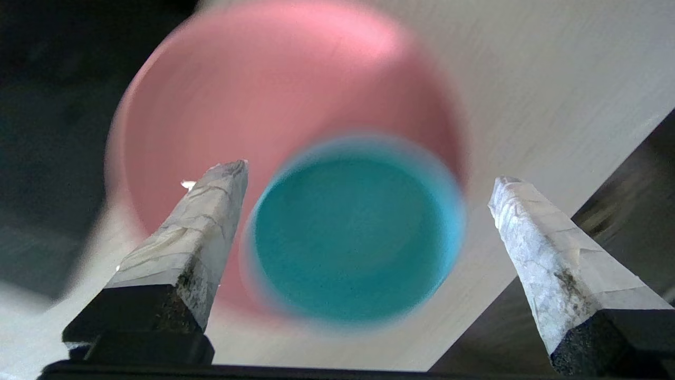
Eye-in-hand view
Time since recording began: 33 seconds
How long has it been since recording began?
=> It has been 33 seconds since recording began.
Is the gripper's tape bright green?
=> No, it's whitish.
I'm wondering how far the bowl at <354, 238> is from the spot at pixel <301, 265>. Measure in millimeters.
=> 40 millimeters.
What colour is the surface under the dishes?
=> The surface is a pale beige.
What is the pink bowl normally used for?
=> It is normally used for holding food.
